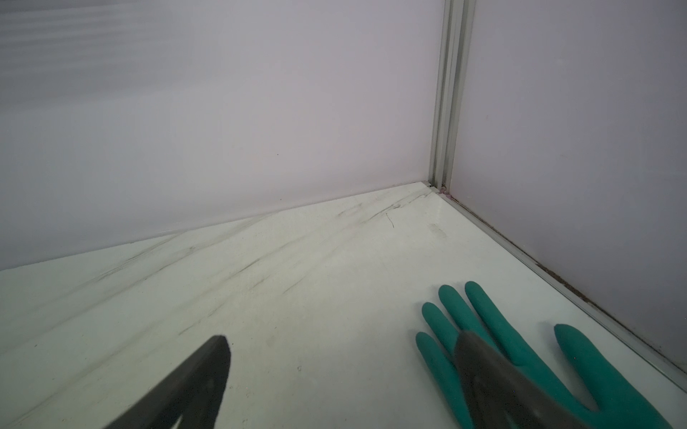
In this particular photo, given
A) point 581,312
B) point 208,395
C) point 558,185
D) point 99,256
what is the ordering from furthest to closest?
point 99,256, point 558,185, point 581,312, point 208,395

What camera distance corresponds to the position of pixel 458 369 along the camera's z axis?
0.095 m

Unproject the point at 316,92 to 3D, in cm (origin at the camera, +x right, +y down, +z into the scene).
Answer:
(-3.5, -17.3, 38.0)

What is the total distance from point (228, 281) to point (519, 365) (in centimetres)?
28.9

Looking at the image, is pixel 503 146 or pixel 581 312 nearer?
pixel 581 312

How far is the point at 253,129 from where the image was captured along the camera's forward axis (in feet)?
1.250

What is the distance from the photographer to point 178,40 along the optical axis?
12.26 inches

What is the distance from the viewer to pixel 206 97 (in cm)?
34.7

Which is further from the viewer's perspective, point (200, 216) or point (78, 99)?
point (200, 216)

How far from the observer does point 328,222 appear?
372mm

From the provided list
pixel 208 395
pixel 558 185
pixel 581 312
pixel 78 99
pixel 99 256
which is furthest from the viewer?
pixel 99 256

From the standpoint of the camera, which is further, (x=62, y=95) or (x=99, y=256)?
(x=99, y=256)

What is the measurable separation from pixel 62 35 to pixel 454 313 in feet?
1.694

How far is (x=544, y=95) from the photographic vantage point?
0.942ft

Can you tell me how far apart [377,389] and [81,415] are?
0.231 metres

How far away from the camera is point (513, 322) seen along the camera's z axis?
21.7 centimetres

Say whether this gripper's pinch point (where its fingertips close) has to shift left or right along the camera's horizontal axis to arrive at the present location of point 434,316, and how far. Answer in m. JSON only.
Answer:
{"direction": "right", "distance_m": 0.081}

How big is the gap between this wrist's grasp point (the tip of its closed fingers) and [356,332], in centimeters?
14.0

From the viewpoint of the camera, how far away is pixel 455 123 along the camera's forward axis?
16.97 inches

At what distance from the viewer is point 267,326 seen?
23.6 centimetres

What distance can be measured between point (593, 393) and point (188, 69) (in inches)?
19.82

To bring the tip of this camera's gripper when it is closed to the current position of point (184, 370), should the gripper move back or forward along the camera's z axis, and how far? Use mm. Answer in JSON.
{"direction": "back", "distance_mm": 21}

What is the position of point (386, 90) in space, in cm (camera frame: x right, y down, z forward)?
(8.0, -18.7, 40.7)

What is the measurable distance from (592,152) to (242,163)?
453 millimetres

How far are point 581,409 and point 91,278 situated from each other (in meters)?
0.505

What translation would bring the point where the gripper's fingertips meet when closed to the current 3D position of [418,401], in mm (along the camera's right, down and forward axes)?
(57, 80, 80)

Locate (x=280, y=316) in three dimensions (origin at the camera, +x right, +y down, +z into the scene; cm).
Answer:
(-6.0, 10.1, 24.3)
